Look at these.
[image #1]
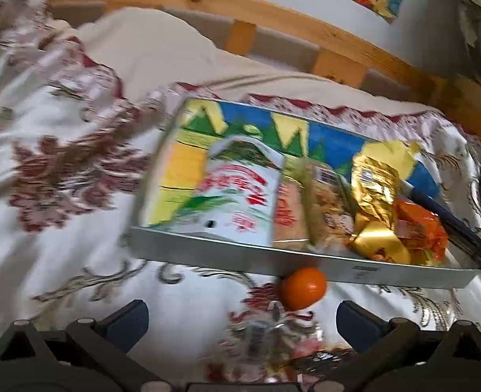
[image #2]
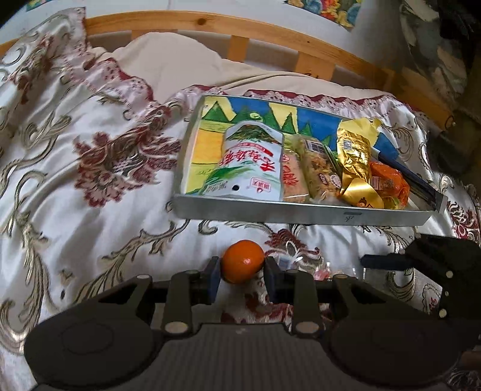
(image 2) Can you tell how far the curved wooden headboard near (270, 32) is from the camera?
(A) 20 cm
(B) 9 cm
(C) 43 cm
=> (C) 43 cm
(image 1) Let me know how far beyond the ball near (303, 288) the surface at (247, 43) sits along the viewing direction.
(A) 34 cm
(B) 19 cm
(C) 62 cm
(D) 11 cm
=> (A) 34 cm
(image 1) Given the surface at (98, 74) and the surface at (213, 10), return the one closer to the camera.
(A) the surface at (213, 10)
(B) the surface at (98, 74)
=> (B) the surface at (98, 74)
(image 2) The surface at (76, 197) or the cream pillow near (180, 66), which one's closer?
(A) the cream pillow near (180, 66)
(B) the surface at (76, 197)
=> (B) the surface at (76, 197)
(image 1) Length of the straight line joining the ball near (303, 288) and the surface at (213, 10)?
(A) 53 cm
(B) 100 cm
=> (A) 53 cm
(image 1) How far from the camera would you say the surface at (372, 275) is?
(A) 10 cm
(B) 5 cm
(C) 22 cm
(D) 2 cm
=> (C) 22 cm
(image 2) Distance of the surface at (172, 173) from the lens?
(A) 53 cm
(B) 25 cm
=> (B) 25 cm
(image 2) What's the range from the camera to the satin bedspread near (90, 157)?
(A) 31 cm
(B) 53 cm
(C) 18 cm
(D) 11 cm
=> (C) 18 cm
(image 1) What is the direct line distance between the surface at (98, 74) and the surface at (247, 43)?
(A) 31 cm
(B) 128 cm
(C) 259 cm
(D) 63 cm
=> (A) 31 cm
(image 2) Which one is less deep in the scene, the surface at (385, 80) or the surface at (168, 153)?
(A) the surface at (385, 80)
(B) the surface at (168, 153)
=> (B) the surface at (168, 153)
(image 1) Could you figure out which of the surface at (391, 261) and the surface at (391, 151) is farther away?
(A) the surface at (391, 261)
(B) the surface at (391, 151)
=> (B) the surface at (391, 151)
